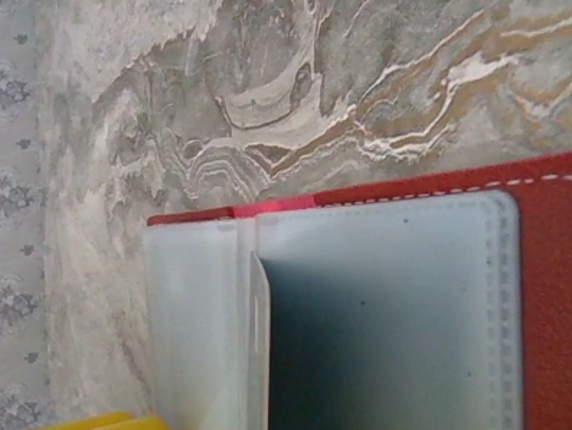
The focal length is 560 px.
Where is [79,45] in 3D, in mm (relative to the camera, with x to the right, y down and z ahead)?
(-127, -104, 349)

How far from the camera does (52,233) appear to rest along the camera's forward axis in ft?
1.58

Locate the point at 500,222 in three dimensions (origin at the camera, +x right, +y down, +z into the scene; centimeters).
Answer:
(2.5, 0.1, 6.7)

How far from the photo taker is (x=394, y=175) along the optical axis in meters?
0.09

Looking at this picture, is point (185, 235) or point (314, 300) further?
point (185, 235)

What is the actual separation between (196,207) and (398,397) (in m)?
0.11

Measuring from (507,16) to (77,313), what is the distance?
35.9 centimetres

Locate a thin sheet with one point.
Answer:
[260,349]

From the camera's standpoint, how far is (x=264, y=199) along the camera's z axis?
0.438 feet

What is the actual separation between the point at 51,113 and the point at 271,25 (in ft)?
1.28

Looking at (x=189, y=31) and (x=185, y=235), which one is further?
(x=189, y=31)

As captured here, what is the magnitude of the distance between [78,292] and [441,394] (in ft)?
1.10

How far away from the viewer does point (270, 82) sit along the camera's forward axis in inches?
5.19

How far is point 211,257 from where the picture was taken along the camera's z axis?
5.34 inches

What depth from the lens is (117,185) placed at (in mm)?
265

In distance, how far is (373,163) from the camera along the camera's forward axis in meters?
0.10

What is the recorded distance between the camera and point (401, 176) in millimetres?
92
